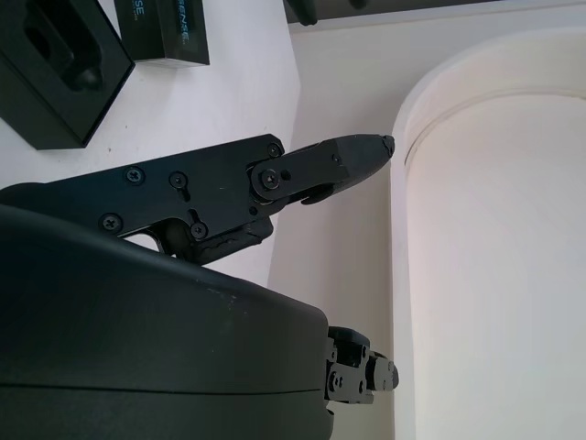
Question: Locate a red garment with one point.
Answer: can't see any red garment

Question: Range to the box at column 55, row 78? Report lengths in meters. Digits only.
Answer: 0.202

